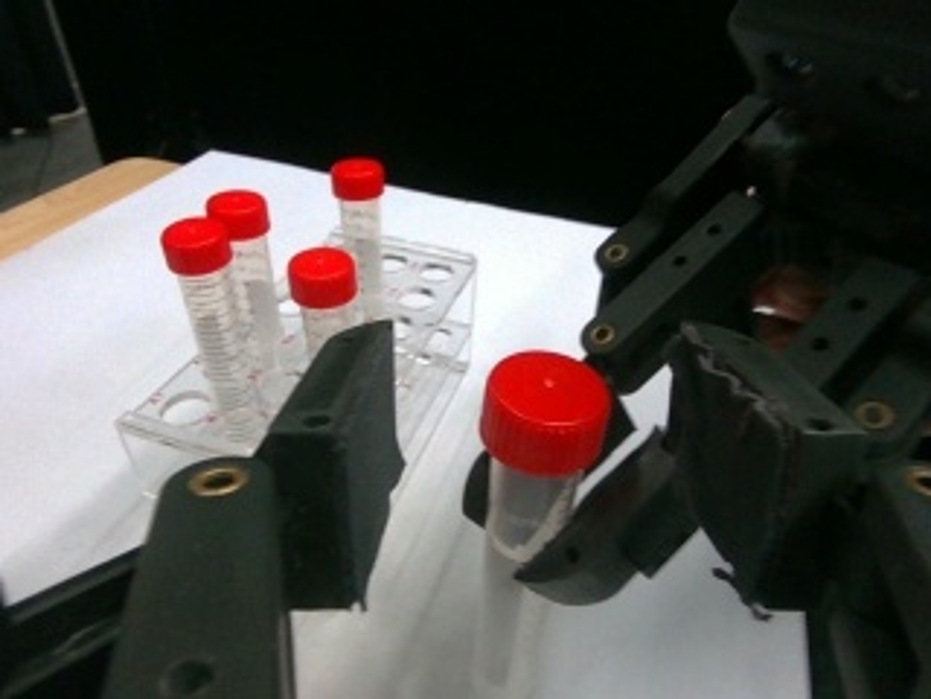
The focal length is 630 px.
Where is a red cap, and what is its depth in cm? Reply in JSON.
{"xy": [548, 391], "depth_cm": 10.3}
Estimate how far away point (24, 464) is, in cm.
28.6
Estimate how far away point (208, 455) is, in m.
0.206
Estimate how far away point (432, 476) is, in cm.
29.5
